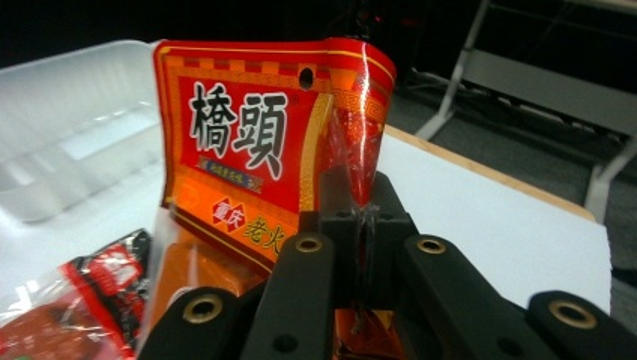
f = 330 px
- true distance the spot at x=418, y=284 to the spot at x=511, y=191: 0.41 m.
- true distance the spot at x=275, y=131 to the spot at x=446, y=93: 1.71 m.
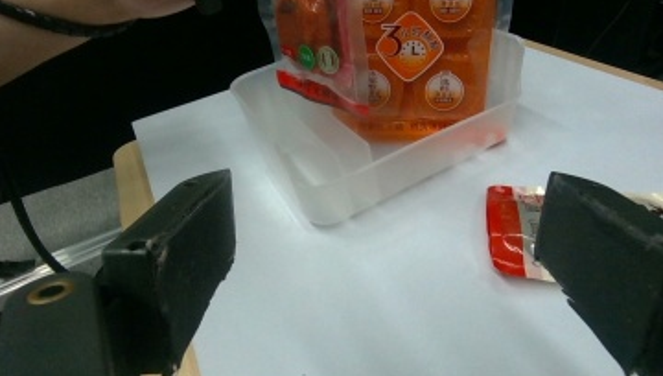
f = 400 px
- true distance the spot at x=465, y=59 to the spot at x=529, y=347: 0.25 m.
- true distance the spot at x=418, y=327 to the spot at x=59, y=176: 1.56 m.
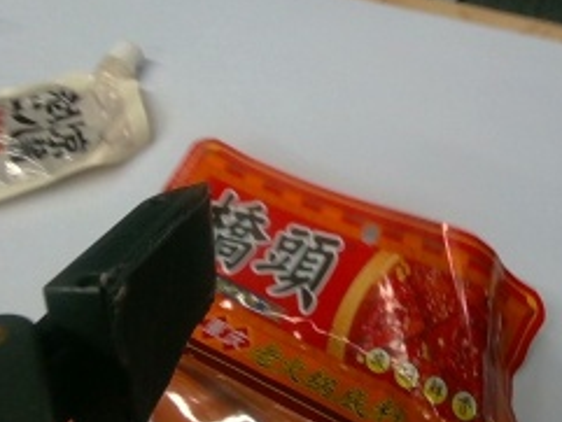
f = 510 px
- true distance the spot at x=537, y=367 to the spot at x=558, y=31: 0.26 m.
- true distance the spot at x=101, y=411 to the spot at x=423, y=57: 0.29 m.
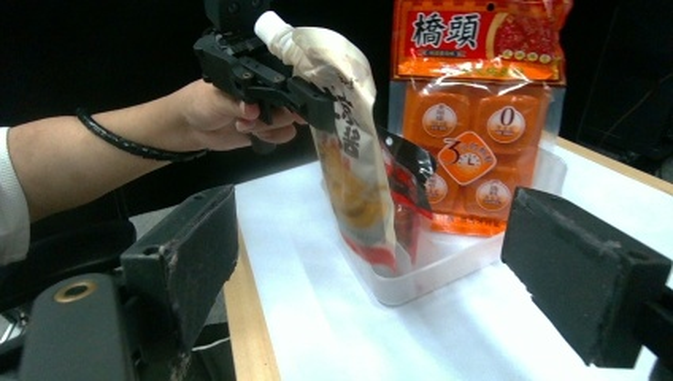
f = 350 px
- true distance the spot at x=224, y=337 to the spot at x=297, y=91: 0.33 m.
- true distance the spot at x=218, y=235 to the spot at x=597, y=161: 0.61 m.
